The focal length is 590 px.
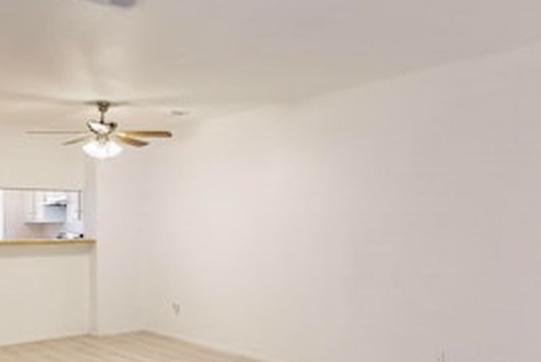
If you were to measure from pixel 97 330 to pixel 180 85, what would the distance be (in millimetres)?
3241

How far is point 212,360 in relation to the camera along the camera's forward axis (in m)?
5.28

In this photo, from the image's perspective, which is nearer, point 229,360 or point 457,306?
point 457,306

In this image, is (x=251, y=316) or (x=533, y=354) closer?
(x=533, y=354)

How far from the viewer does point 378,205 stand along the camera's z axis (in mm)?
4615

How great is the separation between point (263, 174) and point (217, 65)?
5.54 feet

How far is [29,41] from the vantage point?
3336mm

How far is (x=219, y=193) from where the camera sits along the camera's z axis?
5935mm

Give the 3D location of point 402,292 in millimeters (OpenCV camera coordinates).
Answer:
(946, 830, 4430)

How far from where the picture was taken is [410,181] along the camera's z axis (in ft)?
14.6

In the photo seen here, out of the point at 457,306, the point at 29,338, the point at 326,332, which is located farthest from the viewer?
the point at 29,338

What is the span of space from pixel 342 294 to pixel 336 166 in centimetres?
103

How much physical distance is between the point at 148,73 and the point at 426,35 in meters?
1.82

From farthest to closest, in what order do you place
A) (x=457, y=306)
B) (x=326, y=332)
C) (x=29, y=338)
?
1. (x=29, y=338)
2. (x=326, y=332)
3. (x=457, y=306)

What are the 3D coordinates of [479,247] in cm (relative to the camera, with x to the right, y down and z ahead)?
(135, 46, 407)

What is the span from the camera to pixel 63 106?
16.5ft

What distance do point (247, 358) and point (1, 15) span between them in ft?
12.2

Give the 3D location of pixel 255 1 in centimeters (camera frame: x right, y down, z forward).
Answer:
(-9, -86, 292)

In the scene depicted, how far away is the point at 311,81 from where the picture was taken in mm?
4561

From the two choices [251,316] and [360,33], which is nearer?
[360,33]

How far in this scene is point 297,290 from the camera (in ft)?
16.8

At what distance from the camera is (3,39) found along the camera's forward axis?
3281mm

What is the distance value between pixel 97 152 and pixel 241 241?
1.68 meters
